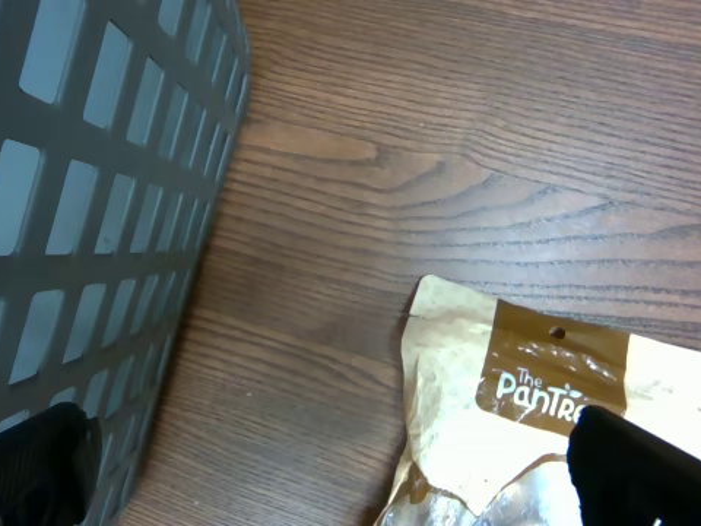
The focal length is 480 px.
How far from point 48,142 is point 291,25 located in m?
0.21

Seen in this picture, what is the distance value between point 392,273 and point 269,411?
112 mm

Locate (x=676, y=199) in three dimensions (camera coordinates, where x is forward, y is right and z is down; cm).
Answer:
(26.7, 17.6, -3.4)

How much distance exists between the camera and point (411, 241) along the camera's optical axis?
278 mm

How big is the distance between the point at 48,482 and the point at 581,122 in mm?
288

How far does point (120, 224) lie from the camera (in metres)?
0.16

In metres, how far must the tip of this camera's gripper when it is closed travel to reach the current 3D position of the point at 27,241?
0.09

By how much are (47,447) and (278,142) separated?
232 millimetres

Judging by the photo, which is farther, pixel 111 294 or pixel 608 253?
pixel 608 253

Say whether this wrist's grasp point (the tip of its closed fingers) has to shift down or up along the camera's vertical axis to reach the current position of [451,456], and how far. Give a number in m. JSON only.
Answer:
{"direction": "down", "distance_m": 0.064}

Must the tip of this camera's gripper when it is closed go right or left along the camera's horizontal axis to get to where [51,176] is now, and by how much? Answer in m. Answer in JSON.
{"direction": "left", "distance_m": 0.069}

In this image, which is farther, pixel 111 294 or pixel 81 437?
pixel 111 294

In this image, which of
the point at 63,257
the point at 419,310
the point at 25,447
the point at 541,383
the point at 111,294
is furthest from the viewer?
the point at 419,310

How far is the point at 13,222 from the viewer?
108 millimetres

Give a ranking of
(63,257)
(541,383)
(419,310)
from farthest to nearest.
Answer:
(419,310), (541,383), (63,257)

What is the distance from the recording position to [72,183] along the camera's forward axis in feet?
0.41

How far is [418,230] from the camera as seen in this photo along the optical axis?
10.95 inches

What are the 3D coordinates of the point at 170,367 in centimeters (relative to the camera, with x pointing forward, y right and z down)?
(29.2, -11.4, 6.6)

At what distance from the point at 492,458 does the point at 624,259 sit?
130mm

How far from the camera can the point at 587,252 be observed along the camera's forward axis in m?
0.27

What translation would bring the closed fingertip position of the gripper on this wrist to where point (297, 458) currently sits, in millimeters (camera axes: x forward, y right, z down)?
(190, -25, 84)

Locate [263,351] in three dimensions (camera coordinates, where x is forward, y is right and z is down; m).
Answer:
(0.286, -0.053, 0.054)

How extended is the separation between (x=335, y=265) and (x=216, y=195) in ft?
0.27

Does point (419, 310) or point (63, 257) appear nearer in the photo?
point (63, 257)

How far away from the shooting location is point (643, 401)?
0.24 m

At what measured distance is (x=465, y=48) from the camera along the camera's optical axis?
0.28m

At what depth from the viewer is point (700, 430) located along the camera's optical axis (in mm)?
242
